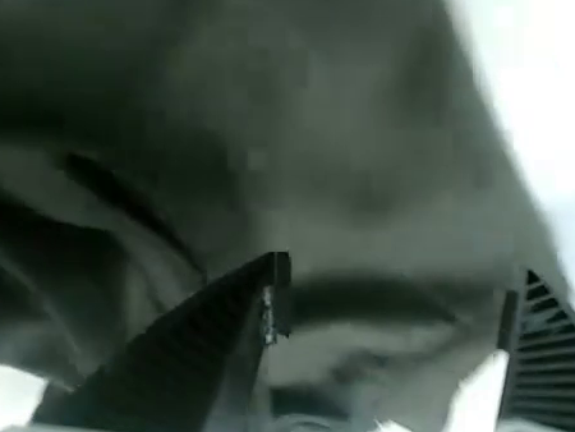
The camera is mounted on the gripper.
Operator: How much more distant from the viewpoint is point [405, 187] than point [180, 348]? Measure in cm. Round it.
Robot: 6 centimeters
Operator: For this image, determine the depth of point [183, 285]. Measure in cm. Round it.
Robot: 17 centimeters
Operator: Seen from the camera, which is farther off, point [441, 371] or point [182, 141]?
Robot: point [441, 371]
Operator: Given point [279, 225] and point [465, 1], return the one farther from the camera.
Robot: point [279, 225]
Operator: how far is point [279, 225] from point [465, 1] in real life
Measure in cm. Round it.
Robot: 8 centimeters
